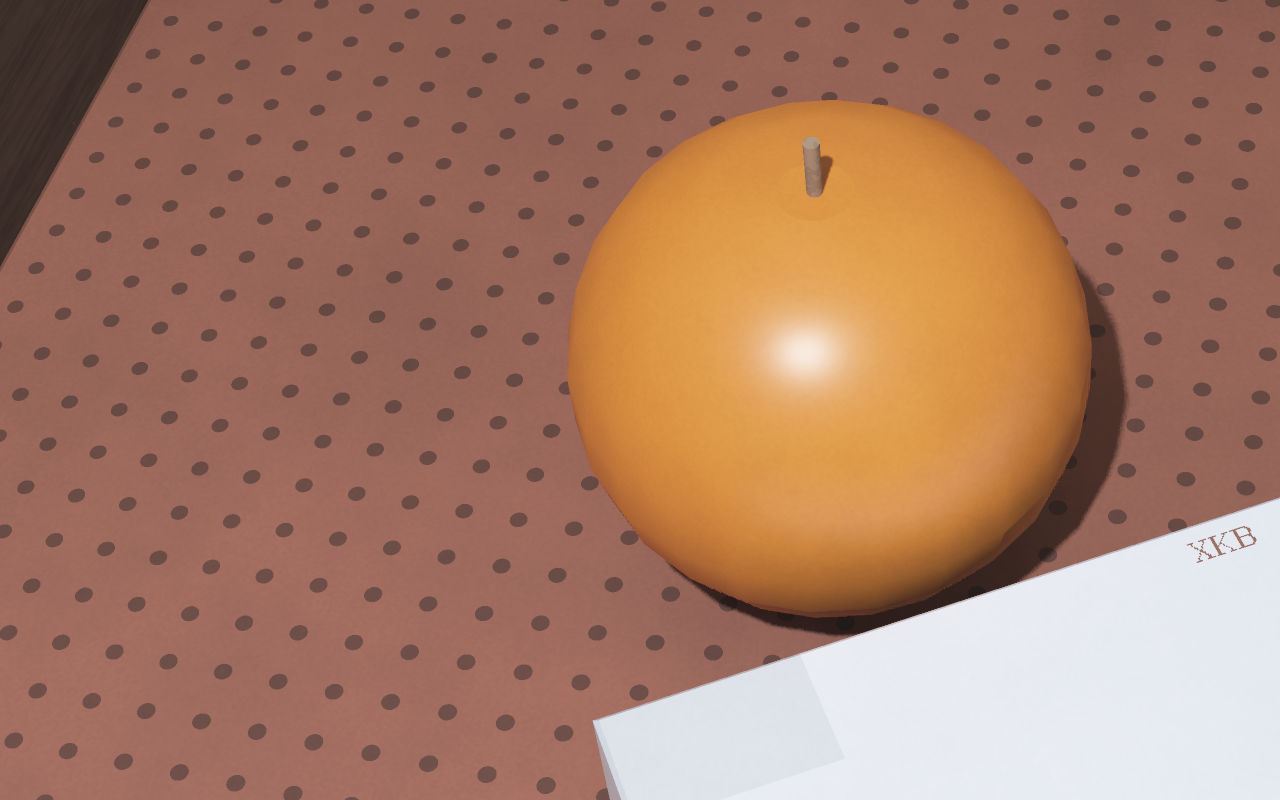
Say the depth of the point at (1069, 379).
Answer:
0.401 m
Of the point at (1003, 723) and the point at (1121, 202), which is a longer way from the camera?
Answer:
the point at (1121, 202)
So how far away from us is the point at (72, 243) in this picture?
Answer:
0.510 m
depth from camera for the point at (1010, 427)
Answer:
0.391 m
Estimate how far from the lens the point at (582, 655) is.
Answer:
0.437 m
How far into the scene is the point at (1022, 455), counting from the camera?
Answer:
0.396 m
